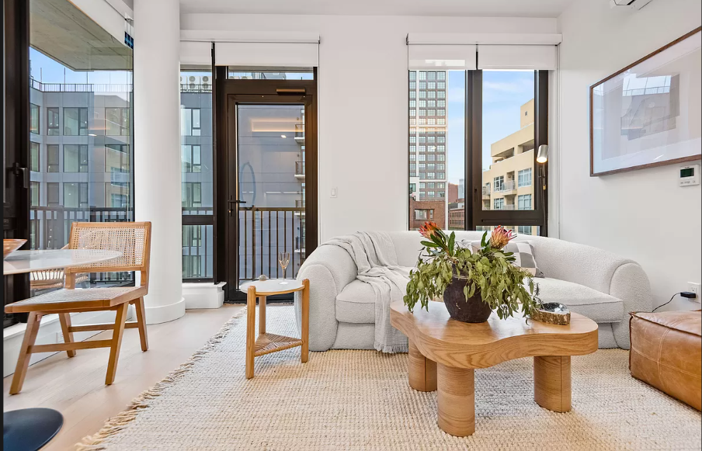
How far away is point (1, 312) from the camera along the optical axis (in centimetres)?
107

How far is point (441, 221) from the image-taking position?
3.51 m

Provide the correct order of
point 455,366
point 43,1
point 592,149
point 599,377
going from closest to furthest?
point 455,366 < point 599,377 < point 43,1 < point 592,149

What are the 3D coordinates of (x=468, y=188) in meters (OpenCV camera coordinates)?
(1.22, -0.39, 3.50)

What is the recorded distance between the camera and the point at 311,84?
3.38 metres

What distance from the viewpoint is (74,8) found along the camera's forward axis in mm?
2416

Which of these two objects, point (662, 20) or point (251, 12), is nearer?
point (662, 20)

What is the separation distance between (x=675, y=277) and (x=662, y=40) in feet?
5.55

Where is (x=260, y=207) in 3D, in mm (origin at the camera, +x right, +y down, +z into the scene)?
(-933, -184, 3471)

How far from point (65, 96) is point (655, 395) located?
383 cm

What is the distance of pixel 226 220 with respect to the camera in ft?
11.2

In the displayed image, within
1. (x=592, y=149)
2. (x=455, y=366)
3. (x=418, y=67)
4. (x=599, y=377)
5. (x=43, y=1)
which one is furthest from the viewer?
(x=418, y=67)

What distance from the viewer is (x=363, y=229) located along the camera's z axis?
11.0 feet

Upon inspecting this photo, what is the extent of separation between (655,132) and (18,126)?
12.6 feet

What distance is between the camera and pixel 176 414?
146 centimetres

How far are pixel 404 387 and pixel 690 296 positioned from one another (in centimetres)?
119

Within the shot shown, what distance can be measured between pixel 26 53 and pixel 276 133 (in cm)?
186

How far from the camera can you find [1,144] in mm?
1099

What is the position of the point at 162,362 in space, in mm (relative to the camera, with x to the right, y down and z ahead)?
(-1128, 823, 2016)

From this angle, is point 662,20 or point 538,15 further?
point 538,15

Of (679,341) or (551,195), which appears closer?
(679,341)

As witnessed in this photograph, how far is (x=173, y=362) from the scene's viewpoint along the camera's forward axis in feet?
6.64

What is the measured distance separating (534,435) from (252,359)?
52.4 inches
